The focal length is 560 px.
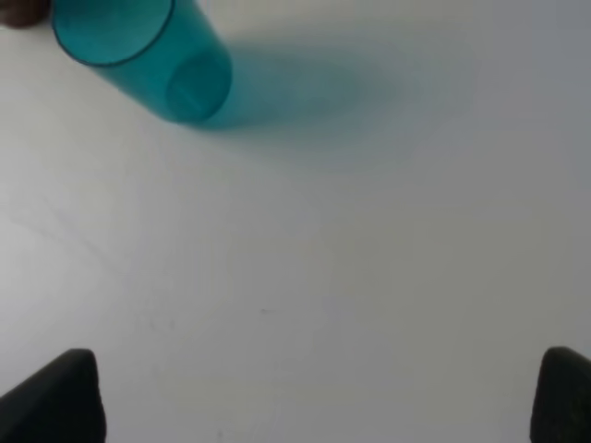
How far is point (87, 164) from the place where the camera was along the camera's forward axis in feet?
1.265

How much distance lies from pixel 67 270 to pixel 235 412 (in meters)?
0.146

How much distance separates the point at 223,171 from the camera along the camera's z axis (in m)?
0.363

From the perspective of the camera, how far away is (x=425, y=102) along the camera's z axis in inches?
13.43

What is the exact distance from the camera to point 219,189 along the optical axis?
0.362 meters

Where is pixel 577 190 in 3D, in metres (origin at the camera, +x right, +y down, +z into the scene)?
(0.156, -0.018, 0.316)

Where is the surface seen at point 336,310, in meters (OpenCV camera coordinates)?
(0.023, 0.052, 0.335)

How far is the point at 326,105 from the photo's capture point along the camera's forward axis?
354mm

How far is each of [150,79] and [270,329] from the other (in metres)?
0.160

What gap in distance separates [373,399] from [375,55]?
207 mm

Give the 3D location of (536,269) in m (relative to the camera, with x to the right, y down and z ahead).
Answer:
(0.133, 0.026, 0.315)

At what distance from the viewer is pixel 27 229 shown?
0.388 m

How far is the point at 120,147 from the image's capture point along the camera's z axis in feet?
1.252

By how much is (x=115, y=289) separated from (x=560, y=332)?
0.876ft

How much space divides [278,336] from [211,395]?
55 mm

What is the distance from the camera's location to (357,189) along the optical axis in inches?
13.48

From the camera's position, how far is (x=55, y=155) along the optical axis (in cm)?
39.2

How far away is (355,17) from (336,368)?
21.7 cm
